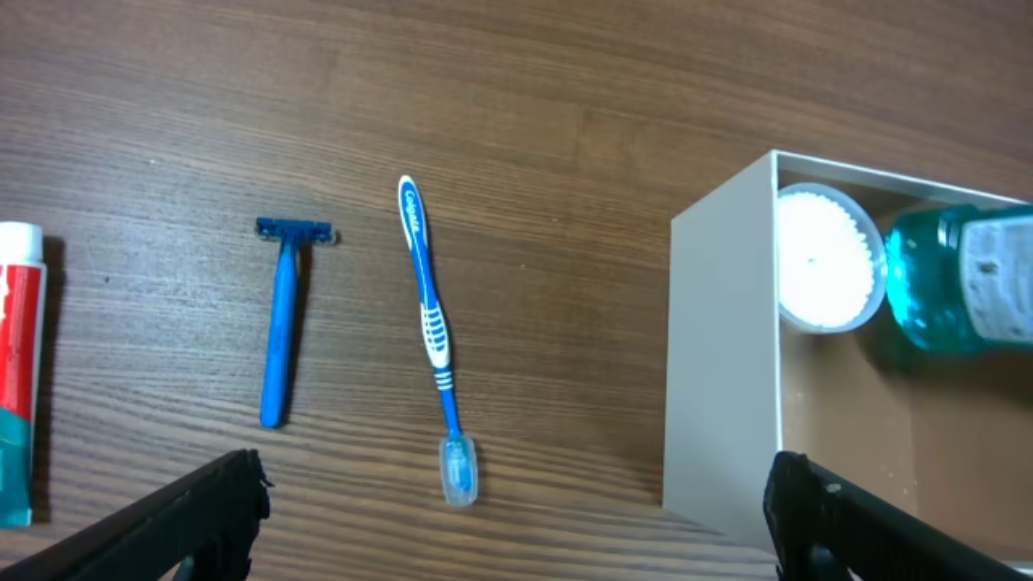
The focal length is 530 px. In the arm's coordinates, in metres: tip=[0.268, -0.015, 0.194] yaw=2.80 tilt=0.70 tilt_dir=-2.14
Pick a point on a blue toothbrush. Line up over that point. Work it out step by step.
Blue toothbrush: pixel (457, 451)
Spot straight below the gripper: (445, 433)
Offset right in the image ≈ 0.006 m
Offset up in the image ≈ -0.008 m
Image right, in the arm's axes = (cos(yaw), sin(yaw)) = (cos(2.80), sin(2.80)) = (-0.942, 0.335)
Image up, in the arm's axes = (-sin(yaw), cos(yaw)) = (-0.335, -0.942)
Move = offset right * image right + offset up * image up = 0.006 * (-0.942, 0.335) + (-0.008) * (-0.335, -0.942) = (-0.003, 0.010) m
New position = tip + move = (0.268, -0.015) + (-0.003, 0.010) = (0.265, -0.005) m
Length of the move = sqrt((-0.003)^2 + 0.010^2) = 0.010 m
Lined up before the move (within 0.02 m)? 0.010 < 0.02, so yes
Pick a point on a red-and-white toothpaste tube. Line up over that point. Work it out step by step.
Red-and-white toothpaste tube: pixel (23, 268)
Spot straight below the gripper: (445, 433)
Offset right in the image ≈ -0.208 m
Offset up in the image ≈ 0.077 m
Image right, in the arm's axes = (cos(yaw), sin(yaw)) = (cos(2.80), sin(2.80)) = (-0.942, 0.335)
Image up, in the arm's axes = (-sin(yaw), cos(yaw)) = (-0.335, -0.942)
Move = offset right * image right + offset up * image up = -0.208 * (-0.942, 0.335) + 0.077 * (-0.335, -0.942) = (0.170, -0.142) m
New position = tip + move = (0.268, -0.015) + (0.170, -0.142) = (0.438, -0.157) m
Length of the move = sqrt(0.170^2 + (-0.142)^2) = 0.222 m
Lined up before the move (within 0.02 m)? 0.222 >= 0.02, so no
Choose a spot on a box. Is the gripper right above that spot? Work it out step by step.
Box: pixel (909, 418)
Spot straight below the gripper: (445, 433)
Offset right in the image ≈ 0.315 m
Offset up in the image ≈ 0.010 m
Image right, in the arm's axes = (cos(yaw), sin(yaw)) = (cos(2.80), sin(2.80)) = (-0.942, 0.335)
Image up, in the arm's axes = (-sin(yaw), cos(yaw)) = (-0.335, -0.942)
Move = offset right * image right + offset up * image up = 0.315 * (-0.942, 0.335) + 0.010 * (-0.335, -0.942) = (-0.300, 0.096) m
New position = tip + move = (0.268, -0.015) + (-0.300, 0.096) = (-0.032, 0.081) m
Length of the move = sqrt((-0.300)^2 + 0.096^2) = 0.315 m
Lined up (within 0.02 m)? 0.315 >= 0.02, so no
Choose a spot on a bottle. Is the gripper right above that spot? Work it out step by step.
Bottle: pixel (959, 247)
Spot straight below the gripper: (445, 433)
Offset right in the image ≈ 0.237 m
Offset up in the image ≈ 0.092 m
Image right, in the arm's axes = (cos(yaw), sin(yaw)) = (cos(2.80), sin(2.80)) = (-0.942, 0.335)
Image up, in the arm's axes = (-sin(yaw), cos(yaw)) = (-0.335, -0.942)
Move = offset right * image right + offset up * image up = 0.237 * (-0.942, 0.335) + 0.092 * (-0.335, -0.942) = (-0.254, -0.007) m
New position = tip + move = (0.268, -0.015) + (-0.254, -0.007) = (0.014, -0.022) m
Length of the move = sqrt((-0.254)^2 + (-0.007)^2) = 0.254 m
Lined up (within 0.02 m)? 0.254 >= 0.02, so no
